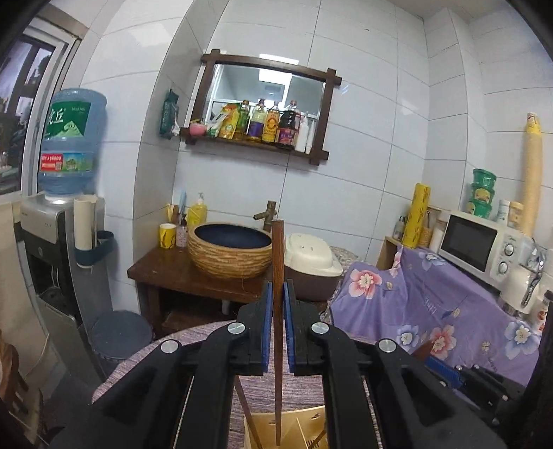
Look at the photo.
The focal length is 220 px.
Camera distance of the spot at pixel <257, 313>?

Around 9.5 cm.

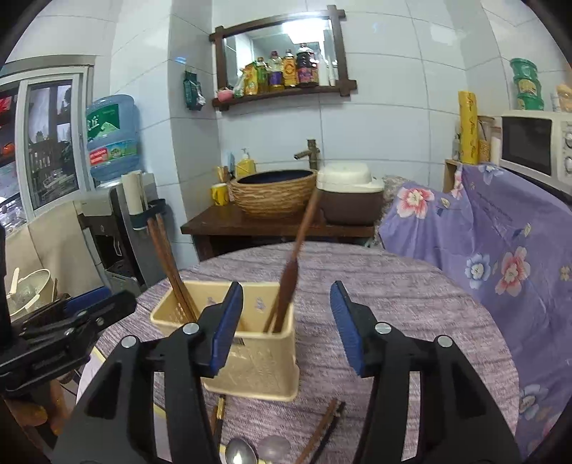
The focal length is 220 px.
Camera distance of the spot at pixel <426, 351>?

Around 6.4 cm.

